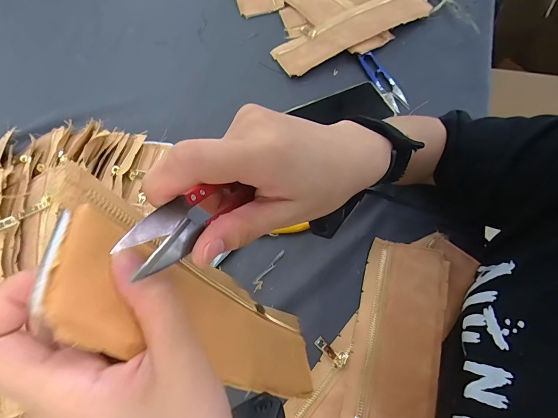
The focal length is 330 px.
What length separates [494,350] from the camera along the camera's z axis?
0.261 metres

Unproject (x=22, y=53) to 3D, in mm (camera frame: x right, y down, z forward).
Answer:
(-451, -274, 581)

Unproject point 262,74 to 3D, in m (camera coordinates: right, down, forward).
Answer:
(-0.027, -0.214, 0.524)

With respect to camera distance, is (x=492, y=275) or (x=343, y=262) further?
(x=343, y=262)

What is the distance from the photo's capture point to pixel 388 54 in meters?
0.498

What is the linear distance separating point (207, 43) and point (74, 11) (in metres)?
0.250

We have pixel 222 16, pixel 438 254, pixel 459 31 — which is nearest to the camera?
pixel 438 254

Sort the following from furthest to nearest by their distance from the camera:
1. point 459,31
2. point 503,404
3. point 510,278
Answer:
1. point 459,31
2. point 510,278
3. point 503,404

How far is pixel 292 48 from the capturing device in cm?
51.7

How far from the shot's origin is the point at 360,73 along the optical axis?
0.486 metres

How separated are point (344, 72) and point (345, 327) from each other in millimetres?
366

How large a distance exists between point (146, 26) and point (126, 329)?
1.941ft

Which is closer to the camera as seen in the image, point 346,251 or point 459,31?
point 346,251

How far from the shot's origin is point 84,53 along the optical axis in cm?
58.2

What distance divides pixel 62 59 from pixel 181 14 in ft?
0.757

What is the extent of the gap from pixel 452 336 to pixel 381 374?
77mm

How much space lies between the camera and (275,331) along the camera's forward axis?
0.278 metres

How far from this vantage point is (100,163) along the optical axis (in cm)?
41.0

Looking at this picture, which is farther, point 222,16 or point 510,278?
point 222,16

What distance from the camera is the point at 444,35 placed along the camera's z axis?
1.658 feet

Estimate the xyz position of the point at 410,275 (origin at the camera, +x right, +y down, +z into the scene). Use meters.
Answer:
(0.140, 0.071, 0.350)

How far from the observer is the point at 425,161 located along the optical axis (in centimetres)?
34.0
